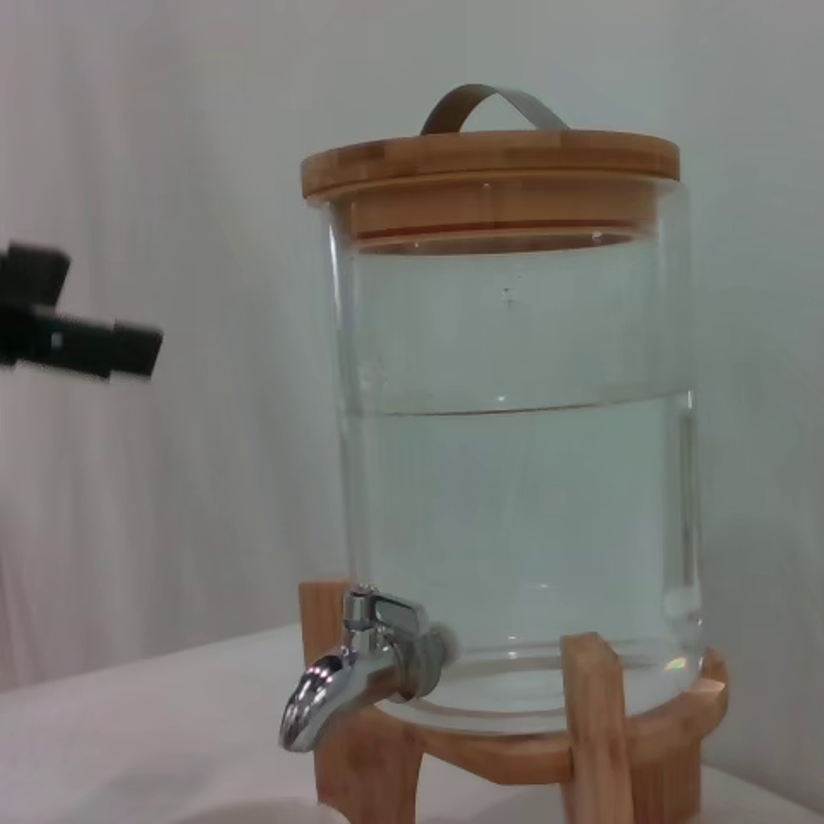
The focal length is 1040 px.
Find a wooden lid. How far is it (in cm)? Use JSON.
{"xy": [333, 172], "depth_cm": 38.5}
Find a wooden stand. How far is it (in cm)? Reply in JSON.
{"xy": [624, 771], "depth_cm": 36.7}
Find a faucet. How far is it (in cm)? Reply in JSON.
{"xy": [390, 656], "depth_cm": 39.7}
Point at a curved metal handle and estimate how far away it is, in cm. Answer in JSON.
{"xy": [455, 107], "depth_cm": 43.1}
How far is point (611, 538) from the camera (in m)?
0.402
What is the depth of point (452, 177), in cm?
36.5
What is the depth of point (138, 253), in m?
1.169
